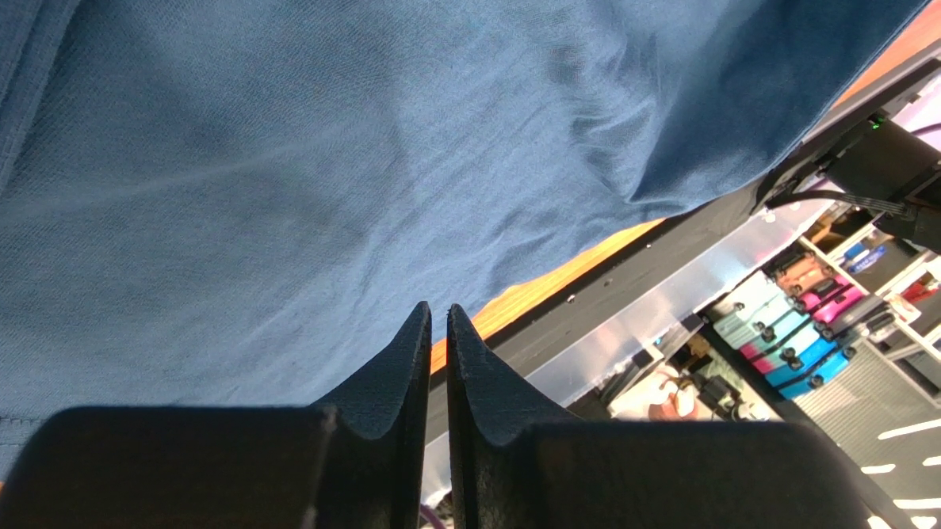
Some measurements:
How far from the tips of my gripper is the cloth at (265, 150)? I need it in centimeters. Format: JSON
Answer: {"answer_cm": 6.6}
